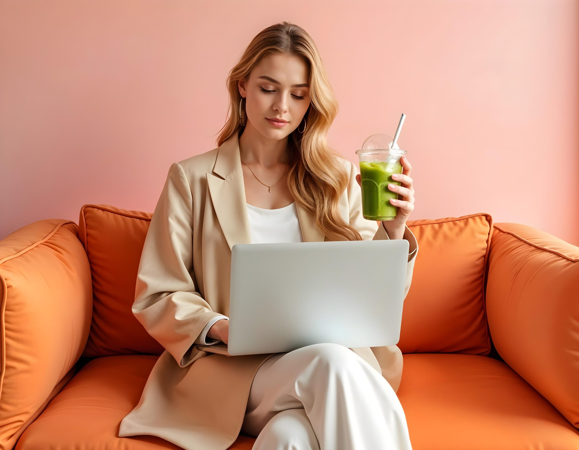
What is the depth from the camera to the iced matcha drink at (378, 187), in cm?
132.2
